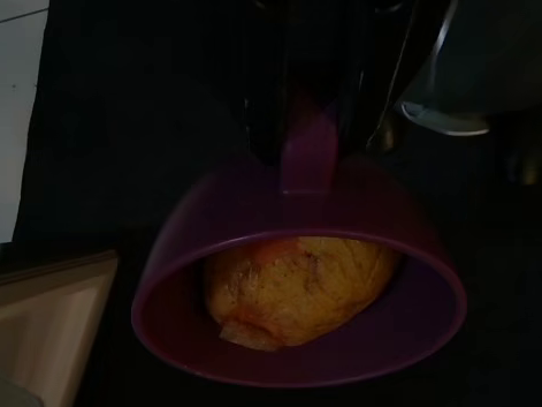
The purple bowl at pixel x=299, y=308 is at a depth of 5.4 inches.
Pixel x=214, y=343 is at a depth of 6.3 inches.
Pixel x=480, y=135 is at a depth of 24.6 inches.
